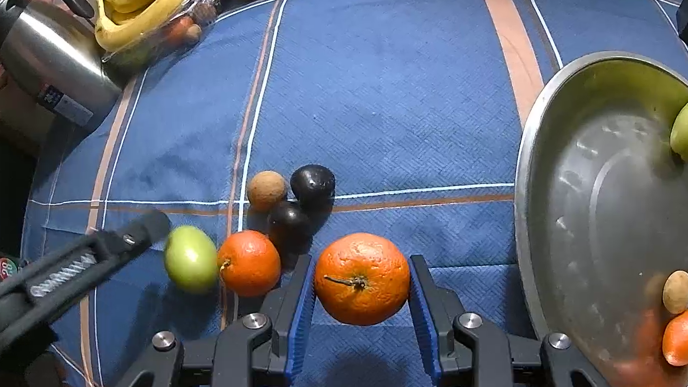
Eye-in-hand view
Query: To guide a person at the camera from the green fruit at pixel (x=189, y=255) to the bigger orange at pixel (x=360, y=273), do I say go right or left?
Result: right
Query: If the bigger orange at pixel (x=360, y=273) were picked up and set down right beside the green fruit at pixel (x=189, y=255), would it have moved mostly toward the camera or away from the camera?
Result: away from the camera
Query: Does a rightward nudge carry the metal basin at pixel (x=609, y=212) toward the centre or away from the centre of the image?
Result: away from the centre
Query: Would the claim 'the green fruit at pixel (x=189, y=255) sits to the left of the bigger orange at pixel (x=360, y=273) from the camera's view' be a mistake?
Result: no
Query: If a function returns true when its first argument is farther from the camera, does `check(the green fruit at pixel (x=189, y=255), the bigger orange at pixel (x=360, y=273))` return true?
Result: yes
